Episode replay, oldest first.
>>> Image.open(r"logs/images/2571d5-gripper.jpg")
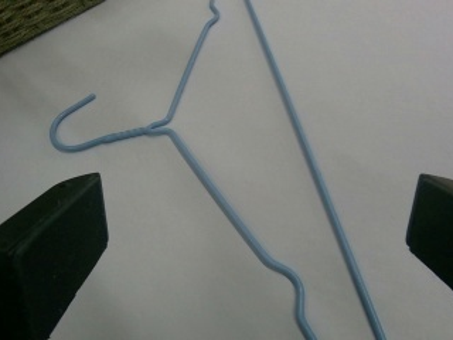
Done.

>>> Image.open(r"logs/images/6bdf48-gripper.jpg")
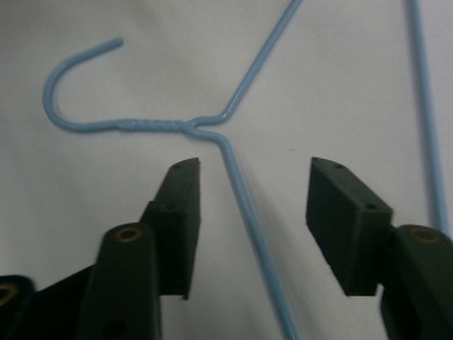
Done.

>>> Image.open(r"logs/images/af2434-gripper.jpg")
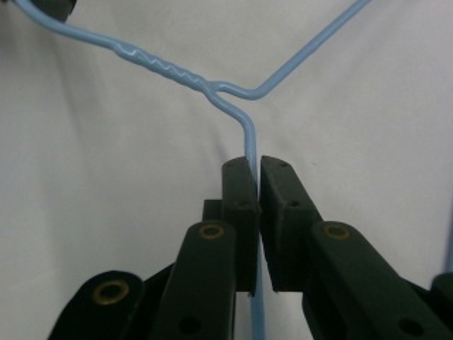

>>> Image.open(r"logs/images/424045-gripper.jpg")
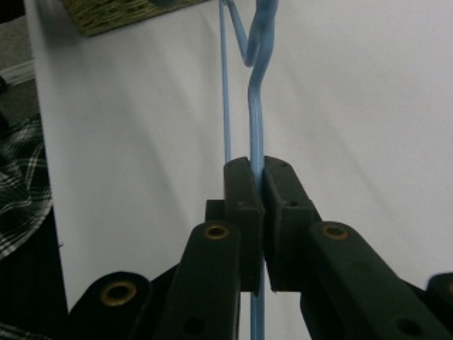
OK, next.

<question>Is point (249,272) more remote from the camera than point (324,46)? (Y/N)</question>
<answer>N</answer>
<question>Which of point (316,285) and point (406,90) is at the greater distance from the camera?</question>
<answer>The farther one is point (406,90).</answer>
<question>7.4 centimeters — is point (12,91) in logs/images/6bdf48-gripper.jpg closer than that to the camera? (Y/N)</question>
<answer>N</answer>
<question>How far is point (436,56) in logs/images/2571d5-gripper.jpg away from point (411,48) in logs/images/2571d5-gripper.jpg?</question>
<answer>Around 2.2 centimeters.</answer>
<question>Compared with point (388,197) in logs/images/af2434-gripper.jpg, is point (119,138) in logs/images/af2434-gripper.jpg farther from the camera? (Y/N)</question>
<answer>Y</answer>
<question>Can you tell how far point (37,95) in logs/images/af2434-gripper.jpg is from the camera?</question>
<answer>17.2 centimeters from the camera.</answer>
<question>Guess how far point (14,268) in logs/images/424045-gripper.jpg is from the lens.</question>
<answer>That's 25.3 centimeters.</answer>
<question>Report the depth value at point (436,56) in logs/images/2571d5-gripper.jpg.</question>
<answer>The camera is 26.9 centimeters from point (436,56) in logs/images/2571d5-gripper.jpg.</answer>
